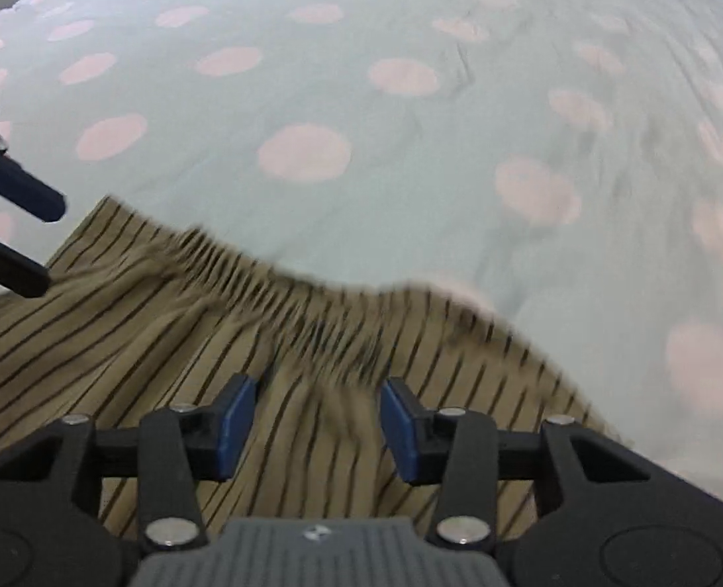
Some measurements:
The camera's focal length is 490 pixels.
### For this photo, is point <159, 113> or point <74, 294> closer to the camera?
Point <74, 294>.

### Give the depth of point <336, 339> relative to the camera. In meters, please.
~0.220 metres.

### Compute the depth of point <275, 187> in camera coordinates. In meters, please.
~0.363 metres.

